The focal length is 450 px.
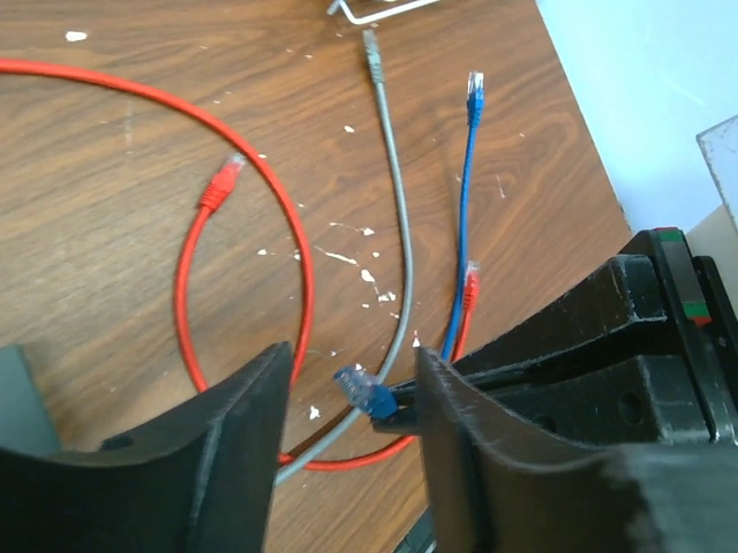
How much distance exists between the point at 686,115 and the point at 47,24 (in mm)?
663

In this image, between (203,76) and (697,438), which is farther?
(203,76)

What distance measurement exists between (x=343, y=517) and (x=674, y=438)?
256 mm

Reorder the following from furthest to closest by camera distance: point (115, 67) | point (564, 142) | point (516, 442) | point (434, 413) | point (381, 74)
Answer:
1. point (564, 142)
2. point (381, 74)
3. point (115, 67)
4. point (434, 413)
5. point (516, 442)

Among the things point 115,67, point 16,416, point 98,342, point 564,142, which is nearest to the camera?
point 16,416

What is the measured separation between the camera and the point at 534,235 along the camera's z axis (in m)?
0.485

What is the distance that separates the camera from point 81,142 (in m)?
0.248

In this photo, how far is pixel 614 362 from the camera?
0.464 feet

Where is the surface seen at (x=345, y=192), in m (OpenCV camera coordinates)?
(-0.024, -0.067, 0.348)

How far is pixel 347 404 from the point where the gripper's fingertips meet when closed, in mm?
187

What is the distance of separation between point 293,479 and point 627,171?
24.29 inches

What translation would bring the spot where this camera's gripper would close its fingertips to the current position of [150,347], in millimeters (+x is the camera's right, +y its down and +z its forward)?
(-120, 14, 106)

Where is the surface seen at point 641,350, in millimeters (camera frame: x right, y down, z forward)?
(78, 21, 131)

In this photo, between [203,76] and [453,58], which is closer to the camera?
[203,76]

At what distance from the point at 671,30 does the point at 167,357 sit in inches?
25.64

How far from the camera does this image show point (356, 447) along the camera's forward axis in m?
0.322

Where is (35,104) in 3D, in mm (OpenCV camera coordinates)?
(-182, -94, 238)

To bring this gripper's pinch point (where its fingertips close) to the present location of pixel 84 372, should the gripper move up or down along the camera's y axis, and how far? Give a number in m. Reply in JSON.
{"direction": "down", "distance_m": 0.024}

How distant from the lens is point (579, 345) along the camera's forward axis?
0.451ft

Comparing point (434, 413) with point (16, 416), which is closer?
point (434, 413)

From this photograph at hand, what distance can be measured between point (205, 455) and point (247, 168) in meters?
0.259

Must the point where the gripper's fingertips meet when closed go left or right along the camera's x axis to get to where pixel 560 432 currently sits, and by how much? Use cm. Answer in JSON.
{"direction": "right", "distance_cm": 6.5}

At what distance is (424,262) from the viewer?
386mm

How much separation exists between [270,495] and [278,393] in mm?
27

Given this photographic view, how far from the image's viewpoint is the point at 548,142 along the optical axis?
1.739ft

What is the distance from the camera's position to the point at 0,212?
22.3 cm

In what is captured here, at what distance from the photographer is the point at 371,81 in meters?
0.379
